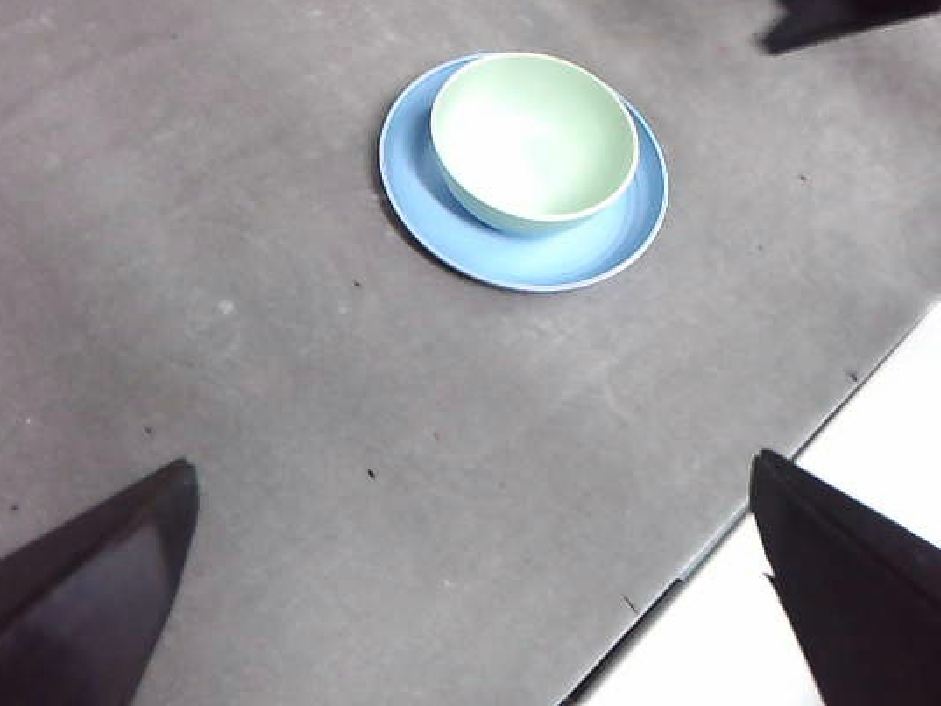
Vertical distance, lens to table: 45 centimetres
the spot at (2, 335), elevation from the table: 0 centimetres
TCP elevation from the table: 33 centimetres
